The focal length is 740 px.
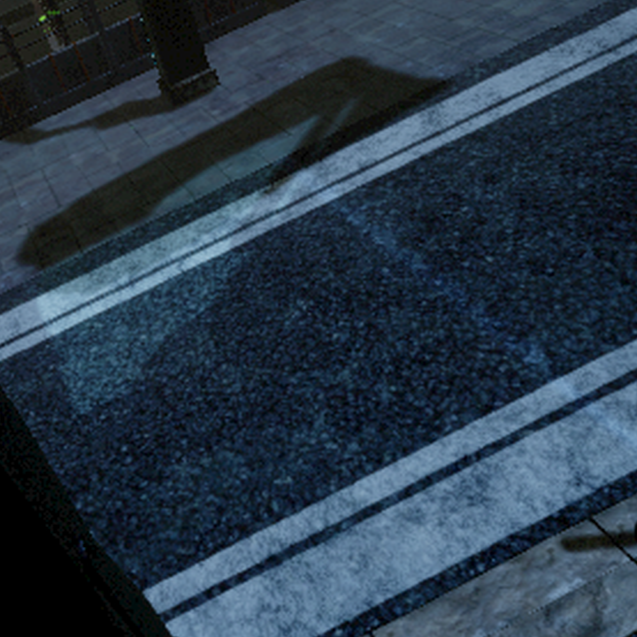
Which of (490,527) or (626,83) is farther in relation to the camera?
(626,83)

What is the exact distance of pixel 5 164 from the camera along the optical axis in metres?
9.13

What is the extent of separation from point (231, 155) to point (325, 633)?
5.39m

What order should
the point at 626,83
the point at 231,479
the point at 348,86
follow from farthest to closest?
the point at 348,86, the point at 626,83, the point at 231,479

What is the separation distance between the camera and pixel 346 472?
447 cm

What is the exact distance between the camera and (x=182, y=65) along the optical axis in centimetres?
893

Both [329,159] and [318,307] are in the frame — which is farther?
[329,159]

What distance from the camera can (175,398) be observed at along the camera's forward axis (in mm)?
5210

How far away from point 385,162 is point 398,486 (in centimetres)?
363

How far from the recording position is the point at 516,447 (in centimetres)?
442

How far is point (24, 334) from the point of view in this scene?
6186mm

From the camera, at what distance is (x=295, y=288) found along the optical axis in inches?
233

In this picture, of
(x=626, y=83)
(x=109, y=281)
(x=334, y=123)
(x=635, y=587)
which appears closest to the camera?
(x=635, y=587)

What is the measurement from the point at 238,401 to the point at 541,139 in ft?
11.8

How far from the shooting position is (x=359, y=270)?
5.93m

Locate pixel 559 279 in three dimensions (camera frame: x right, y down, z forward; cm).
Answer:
(156, -25, 541)

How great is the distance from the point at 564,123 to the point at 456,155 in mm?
904

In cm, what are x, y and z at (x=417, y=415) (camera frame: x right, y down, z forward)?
(56, 60, 472)

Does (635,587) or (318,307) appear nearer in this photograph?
(635,587)

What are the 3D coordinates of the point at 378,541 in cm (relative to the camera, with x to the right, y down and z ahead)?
(29, 121, 409)

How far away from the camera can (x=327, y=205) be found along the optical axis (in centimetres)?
672

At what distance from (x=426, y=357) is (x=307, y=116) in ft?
13.1

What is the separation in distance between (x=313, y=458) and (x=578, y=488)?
4.70 feet
